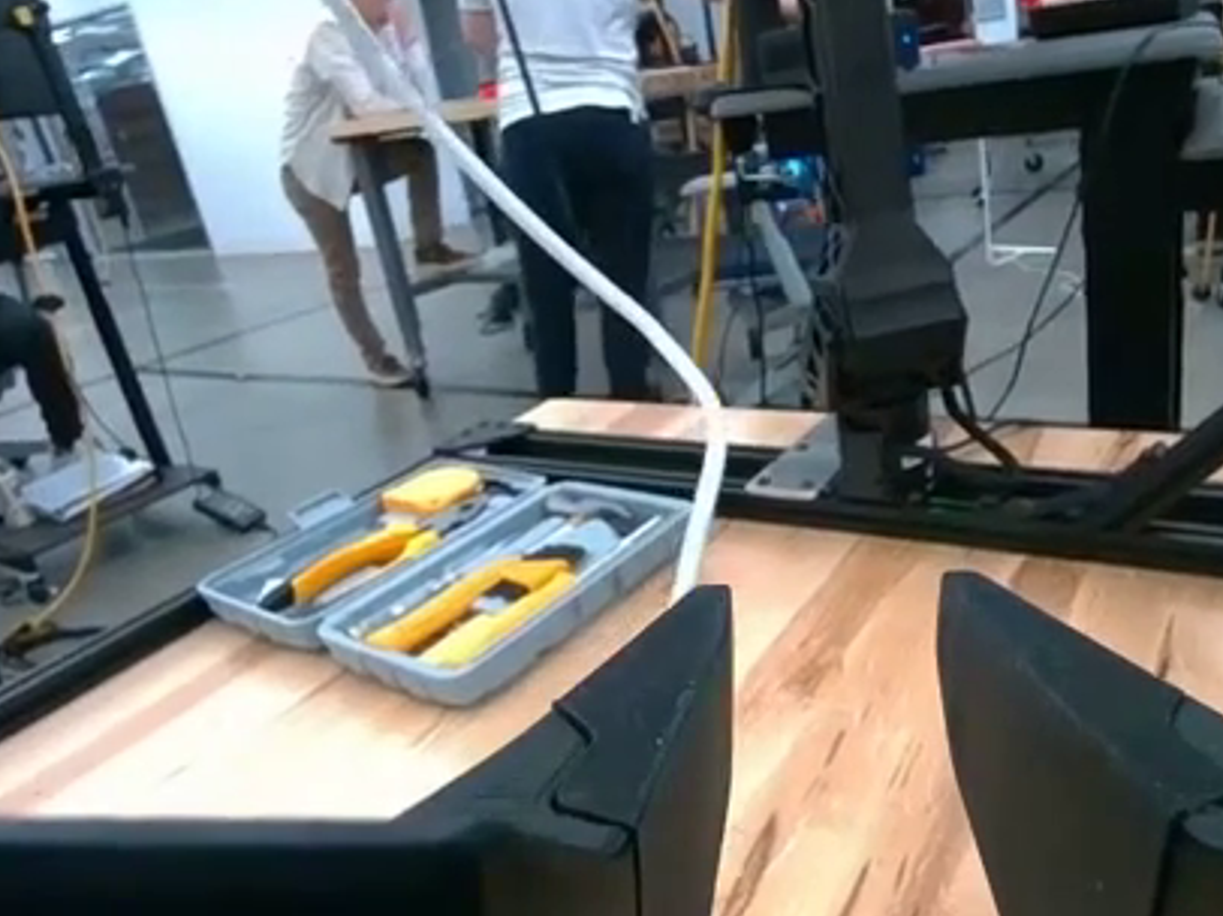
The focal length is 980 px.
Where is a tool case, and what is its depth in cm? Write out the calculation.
Pixel: (513, 531)
Edge pixels: (368, 676), (671, 501)
Apparent size = sqrt((671 - 368)^2 + (676 - 501)^2) = 350 px
Physical size ≈ 20.8 cm
Depth = focal length * physical size / apparent size = 980 * 20.8 / 350 = 58.2 cm
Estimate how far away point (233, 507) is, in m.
2.671
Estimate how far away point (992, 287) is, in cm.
352.9
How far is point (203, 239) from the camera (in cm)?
517.2
